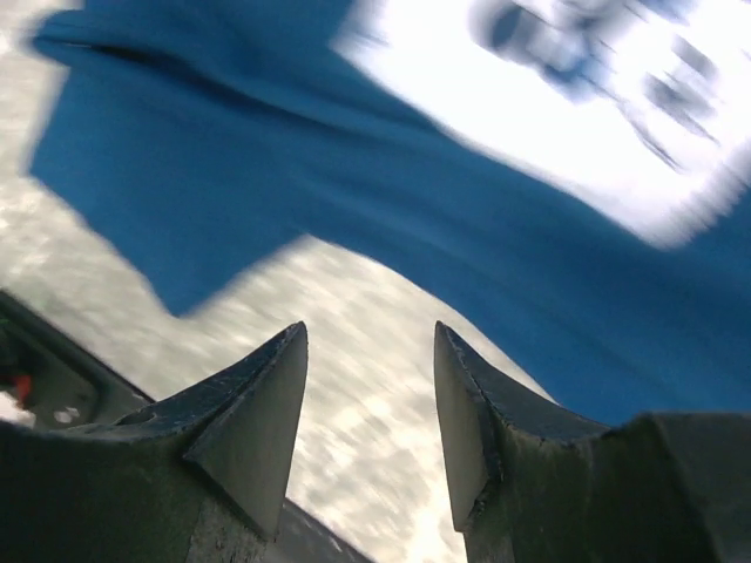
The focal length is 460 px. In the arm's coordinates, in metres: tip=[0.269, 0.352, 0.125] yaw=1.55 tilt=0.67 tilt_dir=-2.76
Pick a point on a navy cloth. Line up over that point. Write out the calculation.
Navy cloth: at (212, 135)
Where the gripper would land: (439, 261)
Gap right in the picture ≈ -0.134 m
Gap up in the picture ≈ 0.068 m
Picture right, in the arm's axes = (cos(yaw), sin(yaw)) = (cos(1.55), sin(1.55)) = (0.021, 1.000)
Picture up, in the arm's axes = (-sin(yaw), cos(yaw)) = (-1.000, 0.021)
Move = gap right × picture right + gap up × picture up = -0.134 × (0.021, 1.000) + 0.068 × (-1.000, 0.021) = (-0.071, -0.133) m
Target = tip + move = (0.269, 0.352) + (-0.071, -0.133) = (0.198, 0.219) m
Length of the move = √((-0.071)² + (-0.133)²) = 0.151 m
Already lined up (within 0.02 m)? 0.151 ≥ 0.02, so no
